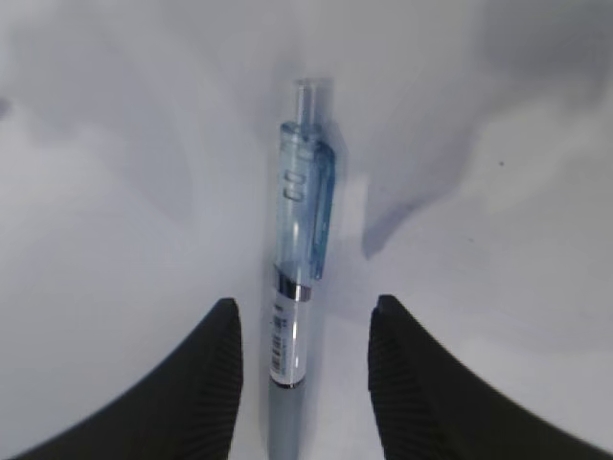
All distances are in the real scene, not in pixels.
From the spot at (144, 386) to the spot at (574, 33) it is 13.0 cm.
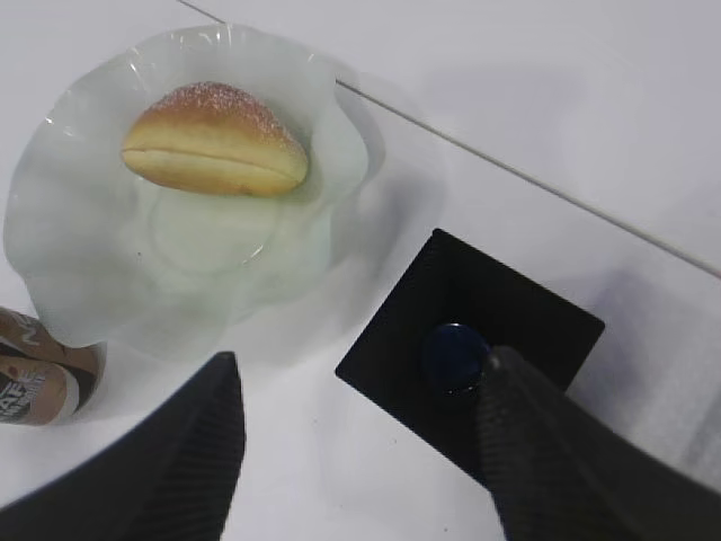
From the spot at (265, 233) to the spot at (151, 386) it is 11.4 cm.
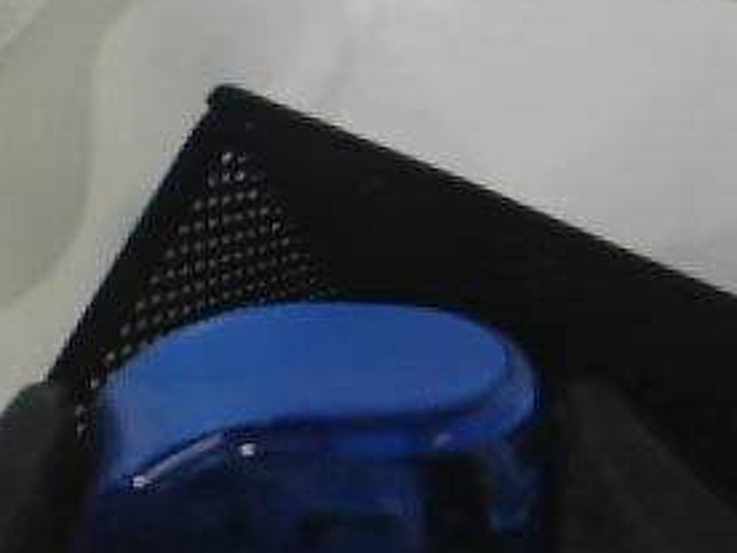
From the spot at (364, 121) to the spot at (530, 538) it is 15.9 cm.
